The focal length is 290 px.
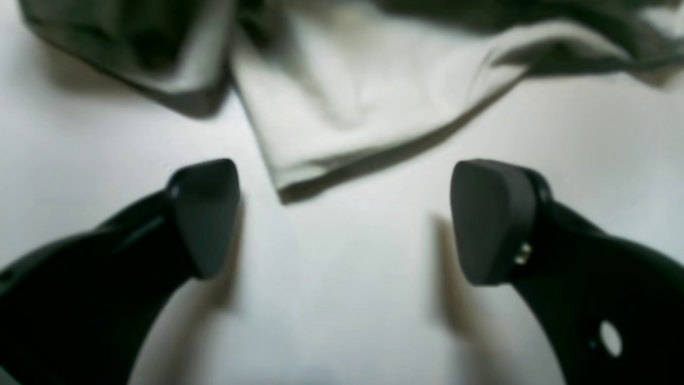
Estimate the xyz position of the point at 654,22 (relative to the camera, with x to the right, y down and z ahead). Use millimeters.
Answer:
(158, -89, 145)

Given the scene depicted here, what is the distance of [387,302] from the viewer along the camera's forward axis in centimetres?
13.6

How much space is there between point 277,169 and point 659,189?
208mm

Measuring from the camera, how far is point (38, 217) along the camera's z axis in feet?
0.368

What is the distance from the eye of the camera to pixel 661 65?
0.537 feet

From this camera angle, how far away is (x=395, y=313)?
136 mm

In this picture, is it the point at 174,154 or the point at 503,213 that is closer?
the point at 503,213

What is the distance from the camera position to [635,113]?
6.36 inches

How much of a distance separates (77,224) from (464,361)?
0.180m

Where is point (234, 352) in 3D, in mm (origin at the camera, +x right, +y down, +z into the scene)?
(-48, 66, 122)

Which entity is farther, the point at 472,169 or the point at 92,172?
the point at 92,172

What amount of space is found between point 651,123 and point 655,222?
5.6 cm

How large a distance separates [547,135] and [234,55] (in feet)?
0.529

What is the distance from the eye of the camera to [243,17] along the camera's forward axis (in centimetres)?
13.2

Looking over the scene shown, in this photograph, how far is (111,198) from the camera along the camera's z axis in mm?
118

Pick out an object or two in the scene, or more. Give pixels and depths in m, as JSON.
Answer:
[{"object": "t-shirt", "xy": [342, 113], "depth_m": 0.133}]

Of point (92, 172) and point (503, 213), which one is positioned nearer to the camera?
point (503, 213)

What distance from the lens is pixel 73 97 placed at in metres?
0.118
